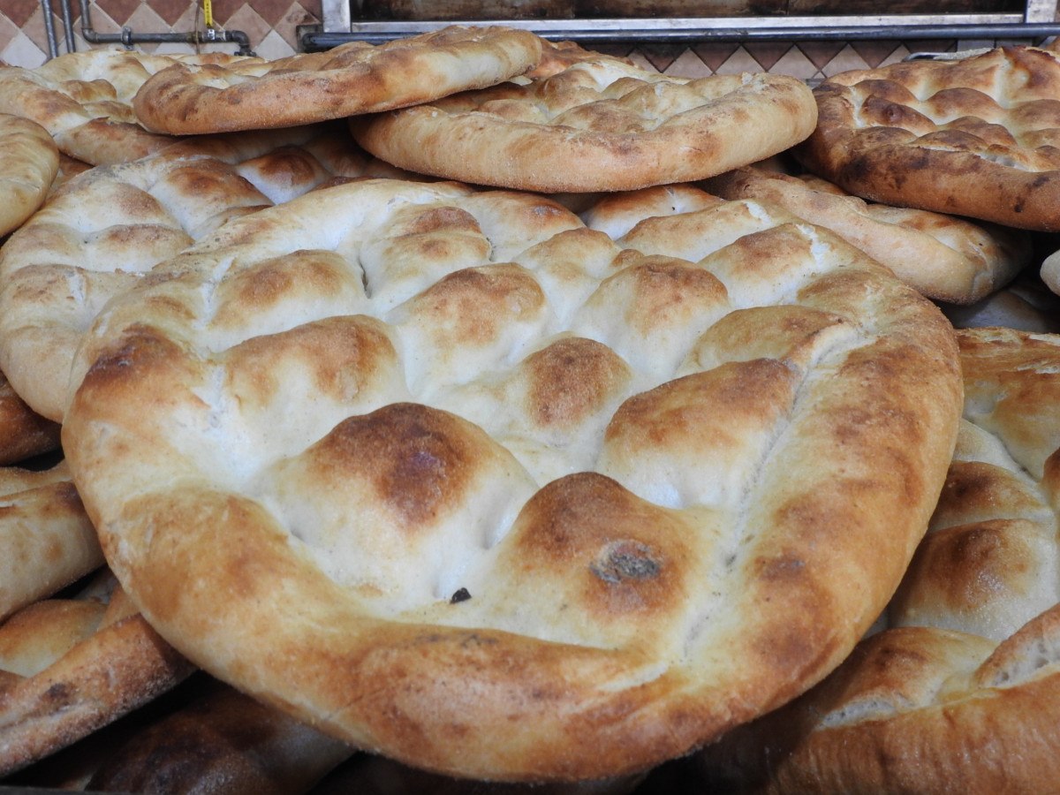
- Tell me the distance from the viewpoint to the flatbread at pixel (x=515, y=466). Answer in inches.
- Approx. 17.7in
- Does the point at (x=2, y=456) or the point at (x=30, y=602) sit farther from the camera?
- The point at (x=2, y=456)
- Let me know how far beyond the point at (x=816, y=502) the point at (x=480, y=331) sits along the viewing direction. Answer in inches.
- Approx. 3.8in
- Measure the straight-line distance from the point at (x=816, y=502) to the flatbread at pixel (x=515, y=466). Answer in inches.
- Approx. 3.9in
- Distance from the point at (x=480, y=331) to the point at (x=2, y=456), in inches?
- Approx. 8.1in
